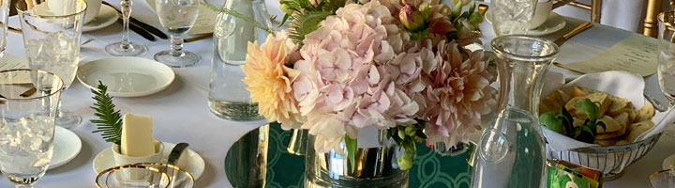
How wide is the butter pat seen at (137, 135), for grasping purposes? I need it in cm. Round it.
roughly 5 centimeters
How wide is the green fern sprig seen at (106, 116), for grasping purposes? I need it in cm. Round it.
roughly 5 centimeters
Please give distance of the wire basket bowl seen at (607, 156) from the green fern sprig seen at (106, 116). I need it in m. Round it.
Approximately 0.76 meters.
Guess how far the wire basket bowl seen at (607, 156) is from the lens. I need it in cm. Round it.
Maybe 205 centimeters.
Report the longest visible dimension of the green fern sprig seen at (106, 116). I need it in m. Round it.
0.10 meters, roughly.
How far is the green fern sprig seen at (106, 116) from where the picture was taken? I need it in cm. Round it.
Roughly 212 centimeters.
